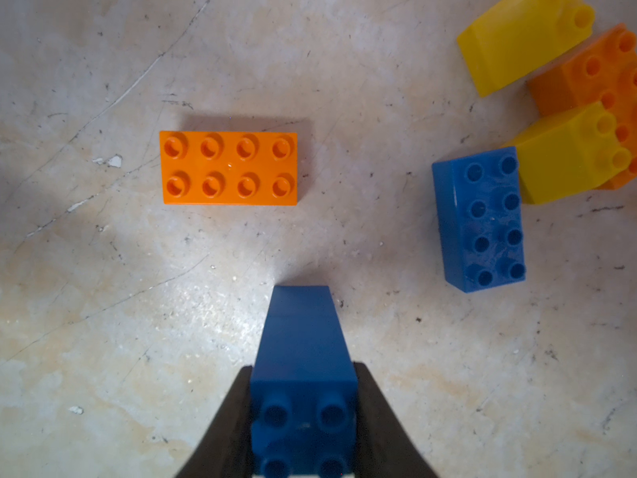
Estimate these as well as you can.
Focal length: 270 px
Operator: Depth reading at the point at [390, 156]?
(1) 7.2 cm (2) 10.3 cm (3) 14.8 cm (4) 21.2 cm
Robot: 3
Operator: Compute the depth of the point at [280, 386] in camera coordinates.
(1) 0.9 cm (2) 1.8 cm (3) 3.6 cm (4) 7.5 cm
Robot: 4
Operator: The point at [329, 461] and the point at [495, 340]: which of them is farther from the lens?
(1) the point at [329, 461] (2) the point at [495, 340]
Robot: 2
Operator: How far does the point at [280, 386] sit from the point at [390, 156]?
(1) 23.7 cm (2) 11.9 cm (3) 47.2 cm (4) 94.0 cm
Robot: 2
